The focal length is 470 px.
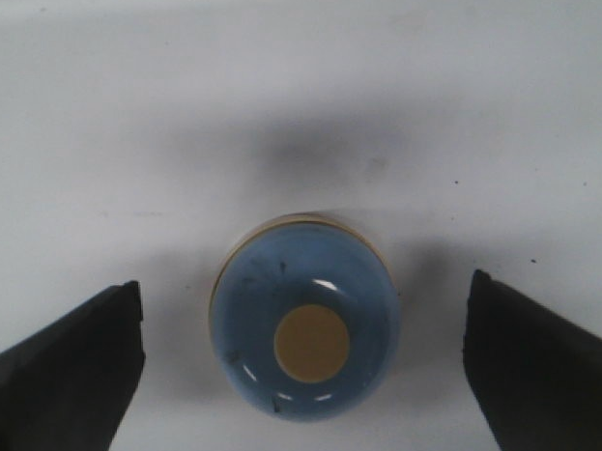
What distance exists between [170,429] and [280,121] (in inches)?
4.43

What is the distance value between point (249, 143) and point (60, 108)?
0.06 metres

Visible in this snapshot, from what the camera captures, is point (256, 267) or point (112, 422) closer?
point (112, 422)

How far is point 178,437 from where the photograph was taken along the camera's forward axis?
0.548 ft

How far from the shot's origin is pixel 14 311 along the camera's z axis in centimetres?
16.2

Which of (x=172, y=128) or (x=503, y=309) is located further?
(x=172, y=128)

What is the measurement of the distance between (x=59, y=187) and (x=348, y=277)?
10.2 cm

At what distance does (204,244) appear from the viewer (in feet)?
0.54

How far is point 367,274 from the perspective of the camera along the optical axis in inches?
5.47

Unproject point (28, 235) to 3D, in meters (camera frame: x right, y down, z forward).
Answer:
(-0.091, 0.003, 0.161)

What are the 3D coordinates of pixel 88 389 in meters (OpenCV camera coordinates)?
(-0.036, 0.028, 0.082)

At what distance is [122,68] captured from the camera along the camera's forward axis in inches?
6.35

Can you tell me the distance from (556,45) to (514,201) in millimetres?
58

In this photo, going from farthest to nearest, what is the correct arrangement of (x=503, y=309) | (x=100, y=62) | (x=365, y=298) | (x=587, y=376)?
(x=100, y=62)
(x=365, y=298)
(x=503, y=309)
(x=587, y=376)

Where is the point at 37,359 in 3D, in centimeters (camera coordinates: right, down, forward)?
(-3.8, 1.9, 7.0)

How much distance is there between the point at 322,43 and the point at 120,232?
0.10m

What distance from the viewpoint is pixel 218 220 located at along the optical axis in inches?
6.51

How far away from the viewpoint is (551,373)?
7.6 cm

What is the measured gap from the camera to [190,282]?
0.17 meters

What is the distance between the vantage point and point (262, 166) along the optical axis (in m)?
0.17

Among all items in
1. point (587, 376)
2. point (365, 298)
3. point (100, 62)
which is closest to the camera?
point (587, 376)

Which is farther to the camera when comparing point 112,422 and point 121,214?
point 121,214

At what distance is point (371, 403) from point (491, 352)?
3.47 inches
